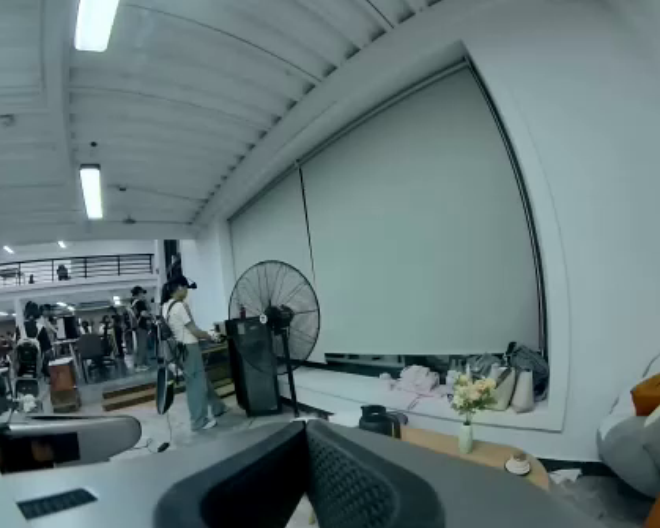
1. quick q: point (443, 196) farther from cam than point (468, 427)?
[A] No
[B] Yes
[B] Yes
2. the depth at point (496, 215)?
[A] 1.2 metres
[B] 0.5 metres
[A] 1.2 metres
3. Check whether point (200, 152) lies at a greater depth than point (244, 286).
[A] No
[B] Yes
[B] Yes
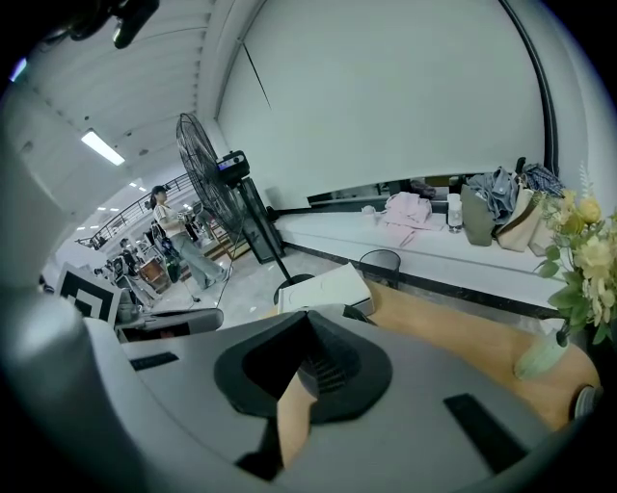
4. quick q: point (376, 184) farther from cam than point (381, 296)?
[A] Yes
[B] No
[A] Yes
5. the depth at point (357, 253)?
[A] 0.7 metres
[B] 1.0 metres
[B] 1.0 metres
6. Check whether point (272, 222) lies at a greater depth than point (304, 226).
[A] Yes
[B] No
[A] Yes
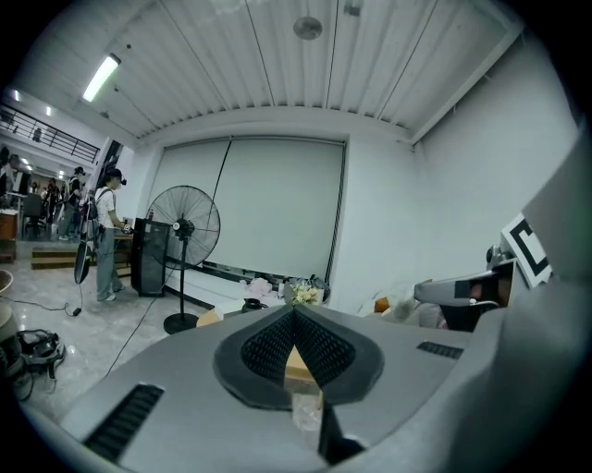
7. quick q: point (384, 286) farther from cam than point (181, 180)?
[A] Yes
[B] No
[B] No
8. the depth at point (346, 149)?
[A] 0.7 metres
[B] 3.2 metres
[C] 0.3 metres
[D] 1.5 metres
[D] 1.5 metres
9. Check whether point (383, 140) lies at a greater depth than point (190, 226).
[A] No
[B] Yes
[B] Yes
